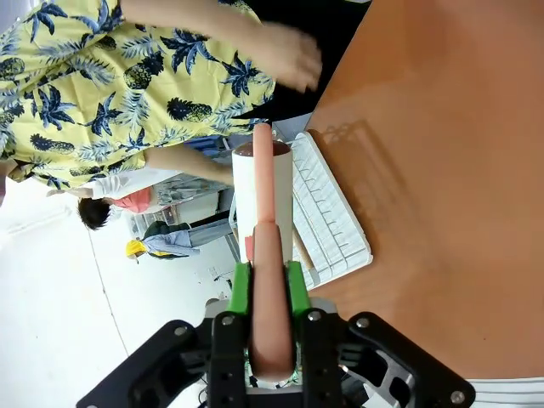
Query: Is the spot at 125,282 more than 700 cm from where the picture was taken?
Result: no
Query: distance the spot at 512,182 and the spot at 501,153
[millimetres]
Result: About 36 mm.
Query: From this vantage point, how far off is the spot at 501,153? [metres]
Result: That's 0.28 m.
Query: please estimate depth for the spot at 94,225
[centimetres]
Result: Roughly 200 cm from the viewpoint.
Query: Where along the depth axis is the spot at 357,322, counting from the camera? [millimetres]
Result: About 104 mm from the camera.
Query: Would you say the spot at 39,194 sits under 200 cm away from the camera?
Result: no
